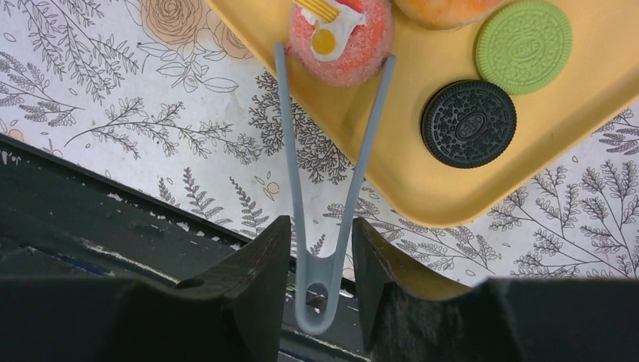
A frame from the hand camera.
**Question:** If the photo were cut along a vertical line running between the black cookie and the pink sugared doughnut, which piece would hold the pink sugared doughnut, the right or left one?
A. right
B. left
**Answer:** B

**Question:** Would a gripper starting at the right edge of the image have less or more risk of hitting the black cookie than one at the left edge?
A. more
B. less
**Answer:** A

